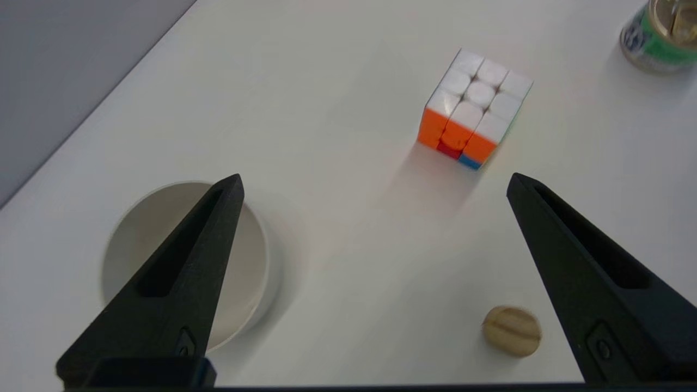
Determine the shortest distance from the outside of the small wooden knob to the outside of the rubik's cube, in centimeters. 10.1 cm
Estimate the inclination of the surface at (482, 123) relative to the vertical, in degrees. 89 degrees
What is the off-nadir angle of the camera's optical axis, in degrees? 16 degrees
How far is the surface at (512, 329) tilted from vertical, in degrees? 73 degrees
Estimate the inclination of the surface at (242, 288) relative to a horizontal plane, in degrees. 2 degrees
